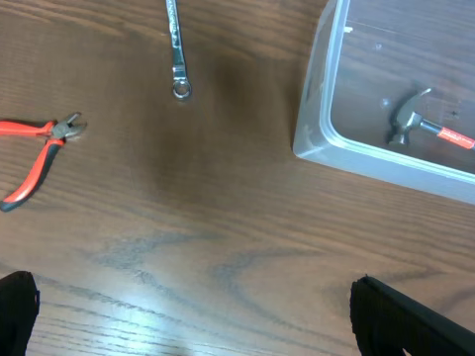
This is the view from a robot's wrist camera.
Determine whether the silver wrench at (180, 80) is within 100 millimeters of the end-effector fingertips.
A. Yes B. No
B
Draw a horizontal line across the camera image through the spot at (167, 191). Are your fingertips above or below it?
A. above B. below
B
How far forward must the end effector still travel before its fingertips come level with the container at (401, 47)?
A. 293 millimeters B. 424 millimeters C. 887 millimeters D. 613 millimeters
A
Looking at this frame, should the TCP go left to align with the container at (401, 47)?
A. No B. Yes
A
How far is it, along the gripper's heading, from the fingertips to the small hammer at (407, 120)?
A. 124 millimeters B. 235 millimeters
B
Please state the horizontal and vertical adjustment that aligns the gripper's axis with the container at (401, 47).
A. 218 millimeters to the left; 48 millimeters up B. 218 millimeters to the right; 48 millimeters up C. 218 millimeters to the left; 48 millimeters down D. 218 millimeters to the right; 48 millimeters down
B
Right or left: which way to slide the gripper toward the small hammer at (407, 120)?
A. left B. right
B
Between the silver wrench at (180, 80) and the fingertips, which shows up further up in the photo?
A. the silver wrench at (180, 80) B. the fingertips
A
